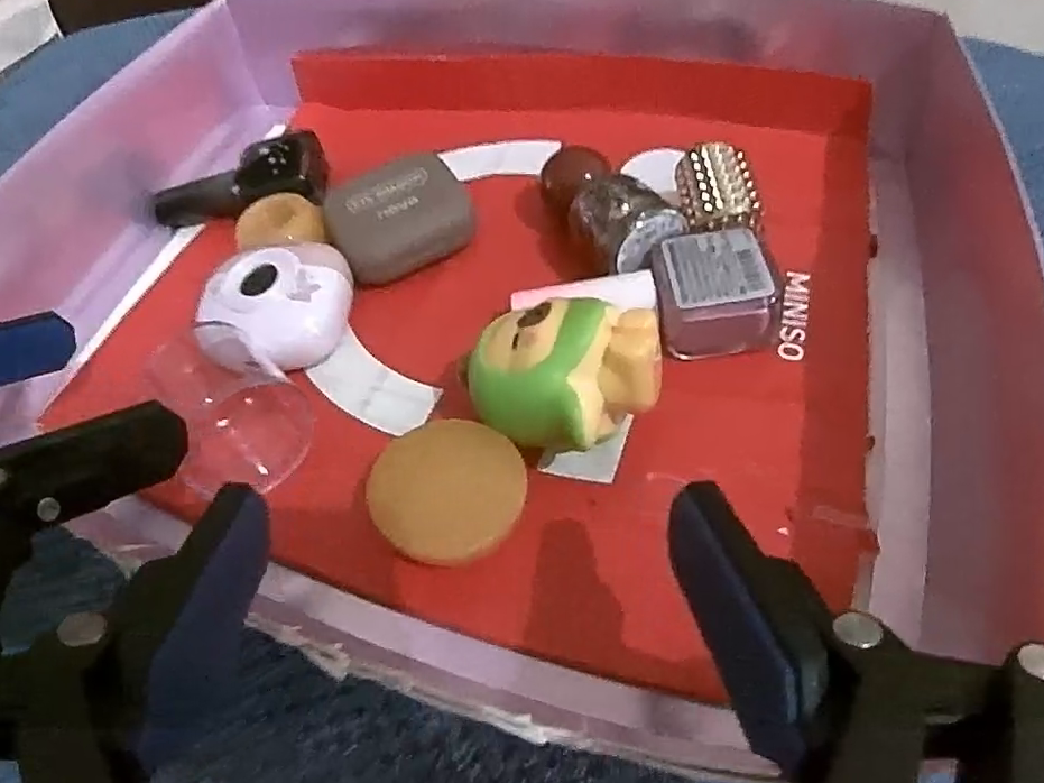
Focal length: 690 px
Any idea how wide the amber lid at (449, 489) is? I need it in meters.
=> roughly 0.038 meters
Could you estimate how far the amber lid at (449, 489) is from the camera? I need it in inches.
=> roughly 6.2 inches
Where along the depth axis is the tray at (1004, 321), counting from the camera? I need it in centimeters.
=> roughly 11.8 centimeters
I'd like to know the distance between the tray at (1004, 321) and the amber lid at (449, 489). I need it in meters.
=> roughly 0.135 meters
